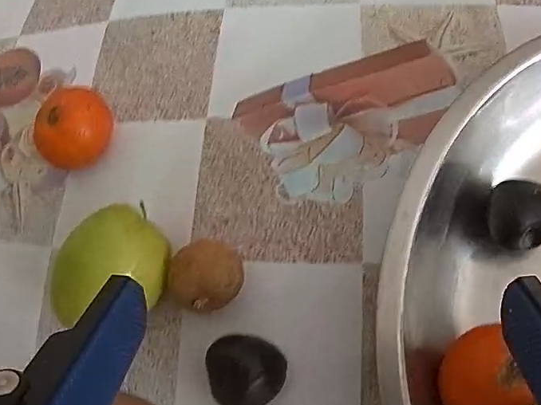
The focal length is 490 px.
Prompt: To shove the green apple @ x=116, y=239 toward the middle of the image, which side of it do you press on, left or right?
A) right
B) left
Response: B

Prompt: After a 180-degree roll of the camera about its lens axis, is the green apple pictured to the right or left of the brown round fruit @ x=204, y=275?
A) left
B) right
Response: B

